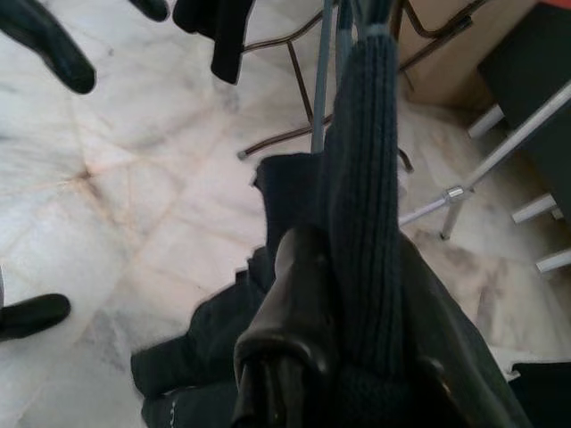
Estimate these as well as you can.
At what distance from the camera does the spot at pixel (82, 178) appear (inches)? 36.6 inches
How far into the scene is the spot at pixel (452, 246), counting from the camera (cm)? 118.7 centimeters
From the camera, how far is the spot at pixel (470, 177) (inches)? 32.1 inches
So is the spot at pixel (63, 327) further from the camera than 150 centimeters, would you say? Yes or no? no
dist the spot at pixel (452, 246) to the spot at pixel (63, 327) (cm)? 111.5 centimeters
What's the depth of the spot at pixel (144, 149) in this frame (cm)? 102.6 centimeters
